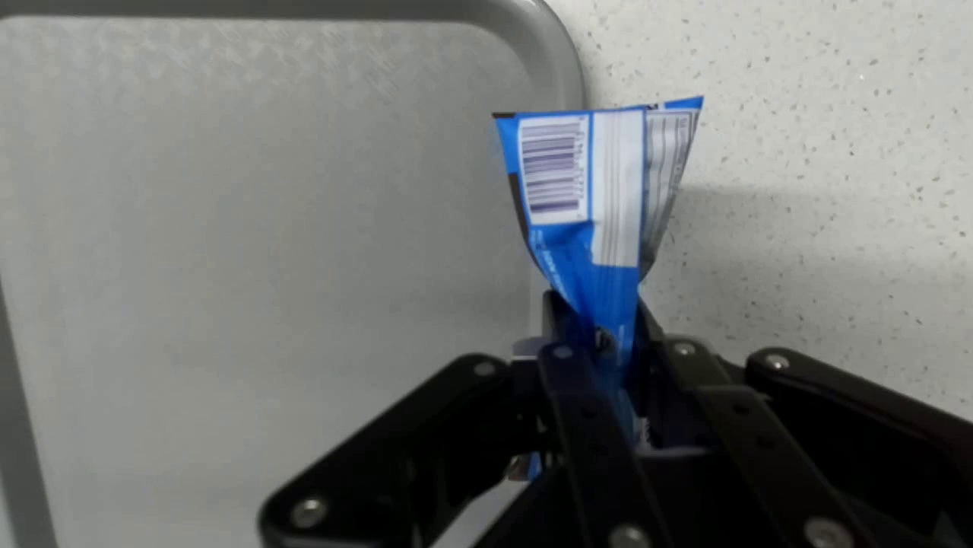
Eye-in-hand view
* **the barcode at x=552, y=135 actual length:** 2.7 centimetres
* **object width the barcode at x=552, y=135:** 1.7 centimetres
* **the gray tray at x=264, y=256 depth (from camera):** 27.3 centimetres
